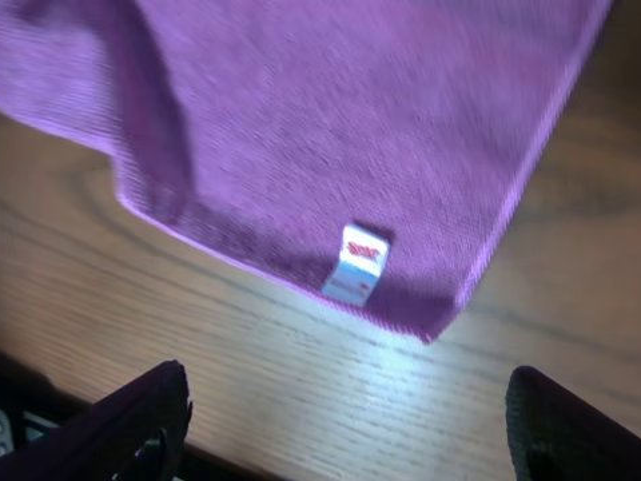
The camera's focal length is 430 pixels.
Camera distance of the small white tag in cm?
Answer:
~20.8 centimeters
how far sideways is the small white tag from the tool tip
Use cm.
Answer:
0.2 centimeters right
What's the planar correction from the current tool axis to the purple microfibre cloth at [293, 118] in cm?
Answer:
2.5 centimeters left, then 3.9 centimeters up
